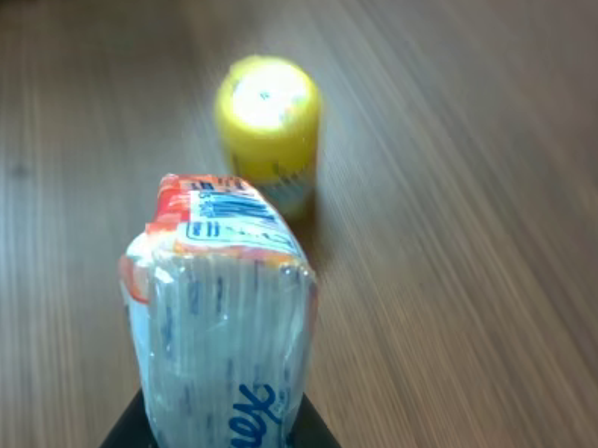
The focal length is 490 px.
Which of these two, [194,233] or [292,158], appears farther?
[292,158]

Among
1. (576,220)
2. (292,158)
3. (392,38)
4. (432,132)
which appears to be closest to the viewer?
(292,158)

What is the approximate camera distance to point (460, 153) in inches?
13.76

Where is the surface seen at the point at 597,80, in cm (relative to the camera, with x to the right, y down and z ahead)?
(20.7, -10.1, 37.7)

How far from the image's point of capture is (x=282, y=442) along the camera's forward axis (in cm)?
7.3

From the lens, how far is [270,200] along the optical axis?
0.29 meters

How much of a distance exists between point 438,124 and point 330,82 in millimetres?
84

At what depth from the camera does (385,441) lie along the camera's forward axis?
0.888 feet

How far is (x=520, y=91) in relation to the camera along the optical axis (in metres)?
0.37

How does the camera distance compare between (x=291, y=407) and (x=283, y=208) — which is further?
(x=283, y=208)

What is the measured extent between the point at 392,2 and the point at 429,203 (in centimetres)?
18.8

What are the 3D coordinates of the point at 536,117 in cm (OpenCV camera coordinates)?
(16.1, -7.4, 36.2)

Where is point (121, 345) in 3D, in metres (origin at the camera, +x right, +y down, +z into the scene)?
(-0.109, 0.075, 0.290)

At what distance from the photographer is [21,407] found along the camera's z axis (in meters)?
0.27

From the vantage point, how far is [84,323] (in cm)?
29.5

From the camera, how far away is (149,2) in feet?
1.38

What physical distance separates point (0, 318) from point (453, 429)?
0.28 meters

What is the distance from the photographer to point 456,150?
0.35 m

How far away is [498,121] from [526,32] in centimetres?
9.0

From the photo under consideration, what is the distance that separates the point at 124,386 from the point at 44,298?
0.08m

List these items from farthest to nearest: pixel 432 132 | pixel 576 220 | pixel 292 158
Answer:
pixel 432 132 > pixel 576 220 > pixel 292 158

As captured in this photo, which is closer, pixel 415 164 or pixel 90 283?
pixel 90 283

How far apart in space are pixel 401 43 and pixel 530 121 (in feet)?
0.36
